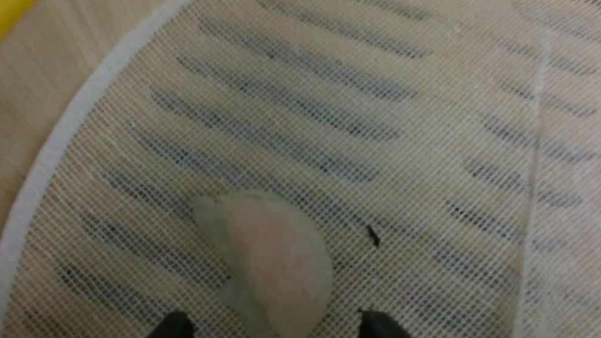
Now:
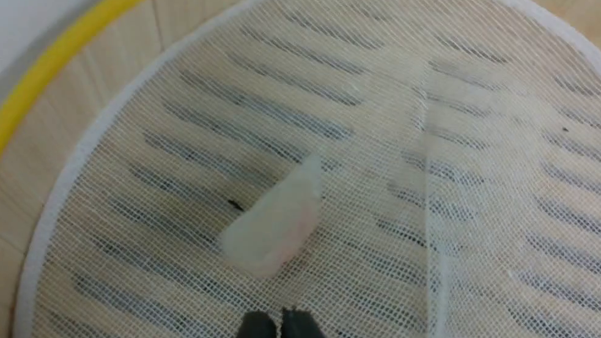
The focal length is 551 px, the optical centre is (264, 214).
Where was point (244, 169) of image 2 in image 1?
[277, 137]
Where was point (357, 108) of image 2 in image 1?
[422, 61]
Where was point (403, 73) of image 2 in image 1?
[481, 20]
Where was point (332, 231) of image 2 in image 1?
[388, 217]
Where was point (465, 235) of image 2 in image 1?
[566, 224]
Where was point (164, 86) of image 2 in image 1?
[181, 35]
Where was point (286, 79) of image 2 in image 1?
[332, 27]
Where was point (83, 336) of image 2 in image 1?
out of view
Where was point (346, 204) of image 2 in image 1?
[406, 183]
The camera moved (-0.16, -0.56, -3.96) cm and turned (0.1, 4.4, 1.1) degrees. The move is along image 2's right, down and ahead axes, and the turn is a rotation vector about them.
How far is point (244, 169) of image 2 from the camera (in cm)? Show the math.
In image 1: (277, 137)
Lens distortion: small
Corrected for the turn = (277, 137) rotated by (-0.1, -4.4, -1.1) degrees = (233, 138)
Shift in y = 138 − 169 = -31 px
Pixels from centre = 138 − 214 = -76 px
Depth = (focal length × move down − pixels from centre × move ahead) ÷ shift = (551 × (-0.56) − (-76) × (-3.96)) ÷ (-31) = (-308.56 − 300.96) ÷ (-31) = -609.52 ÷ (-31) = 19.7 cm
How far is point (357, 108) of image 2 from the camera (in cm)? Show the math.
In image 1: (422, 61)
Lens distortion: small
Corrected for the turn = (422, 61) rotated by (-0.1, -4.4, -1.1) degrees = (374, 62)
Shift in y = 62 − 108 = -46 px
Pixels from centre = 62 − 214 = -152 px
Depth = (focal length × move down − pixels from centre × move ahead) ÷ shift = (551 × (-0.56) − (-152) × (-3.96)) ÷ (-46) = (-308.56 − 601.92) ÷ (-46) = -910.48 ÷ (-46) = 19.8 cm
